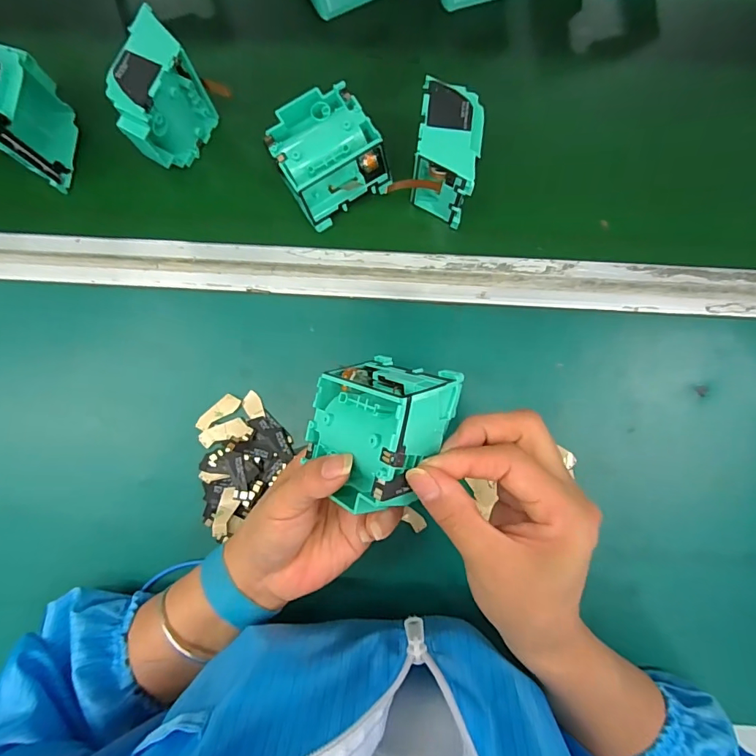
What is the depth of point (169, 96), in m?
0.324
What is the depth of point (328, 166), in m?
0.331
